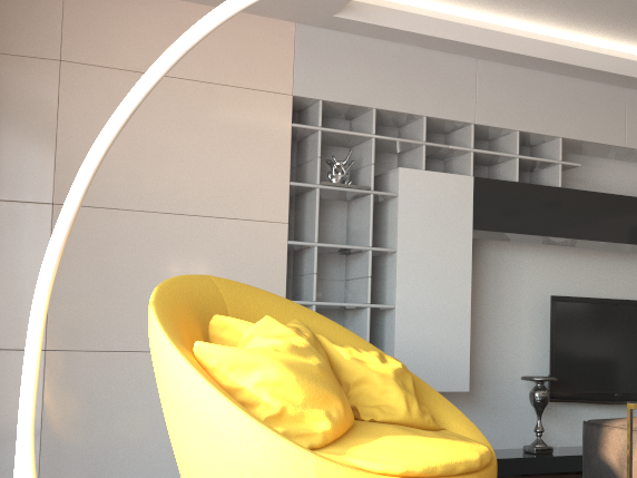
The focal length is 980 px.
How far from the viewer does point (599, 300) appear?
6.35m

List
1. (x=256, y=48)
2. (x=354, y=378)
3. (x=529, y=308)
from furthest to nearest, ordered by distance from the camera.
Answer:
(x=529, y=308) → (x=256, y=48) → (x=354, y=378)

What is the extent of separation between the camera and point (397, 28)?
18.0ft

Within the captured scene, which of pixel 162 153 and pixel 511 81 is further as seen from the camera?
pixel 511 81

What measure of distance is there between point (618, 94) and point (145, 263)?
322 cm

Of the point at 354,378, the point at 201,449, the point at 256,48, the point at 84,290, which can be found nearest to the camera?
the point at 201,449

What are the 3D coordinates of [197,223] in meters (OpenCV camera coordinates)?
(-0.60, -0.08, 5.21)

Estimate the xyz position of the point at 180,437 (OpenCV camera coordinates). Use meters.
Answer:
(-0.41, 0.60, 3.07)

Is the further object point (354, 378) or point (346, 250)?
point (346, 250)

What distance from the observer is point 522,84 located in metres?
6.00

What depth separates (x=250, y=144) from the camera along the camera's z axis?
535cm

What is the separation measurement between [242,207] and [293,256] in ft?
1.88

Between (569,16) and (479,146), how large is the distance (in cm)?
106

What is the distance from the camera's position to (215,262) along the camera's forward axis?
523cm

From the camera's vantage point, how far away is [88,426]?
4.94 m

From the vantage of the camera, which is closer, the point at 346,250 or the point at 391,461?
the point at 391,461

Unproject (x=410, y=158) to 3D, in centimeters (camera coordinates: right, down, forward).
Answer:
(55, -48, 587)

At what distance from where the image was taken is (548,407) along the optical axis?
20.7 feet

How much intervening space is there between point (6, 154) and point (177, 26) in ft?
3.47

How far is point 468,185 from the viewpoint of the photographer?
5795 mm

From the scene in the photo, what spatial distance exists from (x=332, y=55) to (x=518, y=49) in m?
1.11

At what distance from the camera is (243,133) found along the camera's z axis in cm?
534

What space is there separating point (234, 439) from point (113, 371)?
7.39 feet
